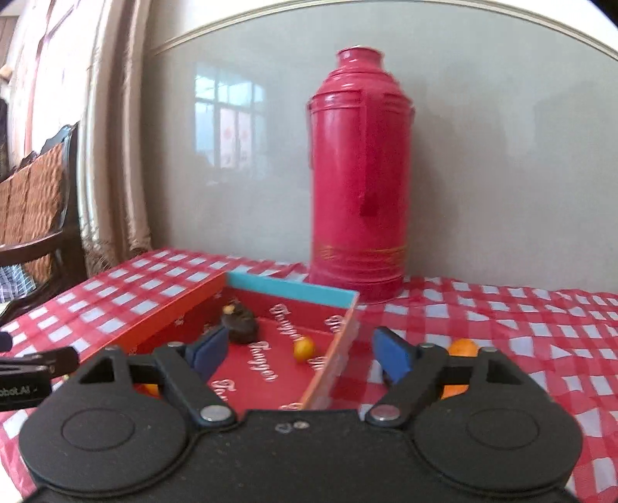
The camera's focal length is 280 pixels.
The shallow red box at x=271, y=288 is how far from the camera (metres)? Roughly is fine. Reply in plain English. The shallow red box at x=271, y=288 sits 0.33 m from the camera.
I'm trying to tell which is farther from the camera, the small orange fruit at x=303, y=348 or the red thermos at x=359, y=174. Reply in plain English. Between the small orange fruit at x=303, y=348 and the red thermos at x=359, y=174, the more distant from the lens is the red thermos.
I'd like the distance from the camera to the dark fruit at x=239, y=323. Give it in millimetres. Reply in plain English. Looking through the camera, the dark fruit at x=239, y=323 is about 294 mm away.
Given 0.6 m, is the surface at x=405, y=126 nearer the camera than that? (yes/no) Yes.
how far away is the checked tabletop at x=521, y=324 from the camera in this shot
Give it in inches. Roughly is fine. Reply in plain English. Measured from the camera, the checked tabletop at x=521, y=324 is 12 in away.
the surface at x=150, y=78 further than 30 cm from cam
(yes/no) Yes.
